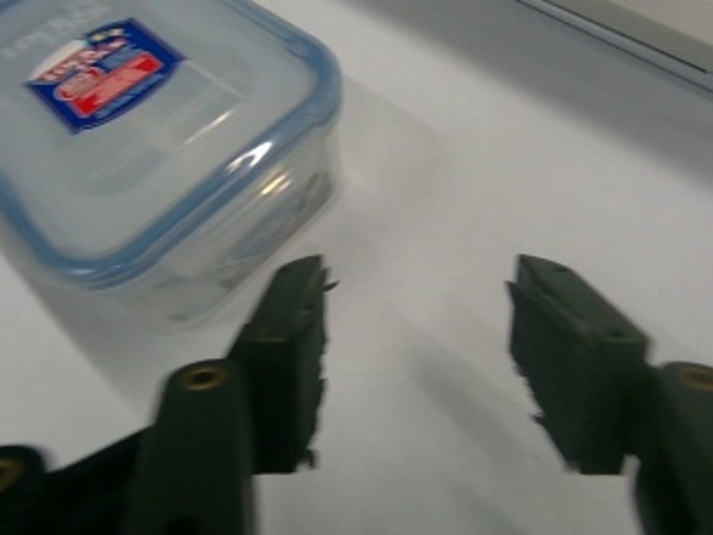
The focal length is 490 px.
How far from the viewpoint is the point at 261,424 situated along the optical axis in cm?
7.7

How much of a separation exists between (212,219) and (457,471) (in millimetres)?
94

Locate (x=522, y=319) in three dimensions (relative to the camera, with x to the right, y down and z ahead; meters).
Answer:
(0.033, 0.010, 0.095)

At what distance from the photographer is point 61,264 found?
119mm

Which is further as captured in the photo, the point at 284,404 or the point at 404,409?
the point at 404,409

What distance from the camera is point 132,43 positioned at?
0.494ft

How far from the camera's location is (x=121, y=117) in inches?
5.43

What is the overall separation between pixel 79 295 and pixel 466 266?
13.1 cm

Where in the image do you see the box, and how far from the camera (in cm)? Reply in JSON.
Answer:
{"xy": [116, 134], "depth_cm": 13.6}

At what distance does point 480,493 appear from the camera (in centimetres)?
12.5

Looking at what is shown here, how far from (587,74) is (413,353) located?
0.131 m

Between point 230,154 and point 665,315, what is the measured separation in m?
0.133

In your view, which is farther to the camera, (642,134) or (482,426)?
(642,134)

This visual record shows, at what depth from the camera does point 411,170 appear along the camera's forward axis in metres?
0.174

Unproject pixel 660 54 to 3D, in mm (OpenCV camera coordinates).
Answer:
(115, -80, 177)

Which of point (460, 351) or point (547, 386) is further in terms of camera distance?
point (460, 351)

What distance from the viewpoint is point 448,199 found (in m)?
0.167

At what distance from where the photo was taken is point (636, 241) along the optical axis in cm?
15.1
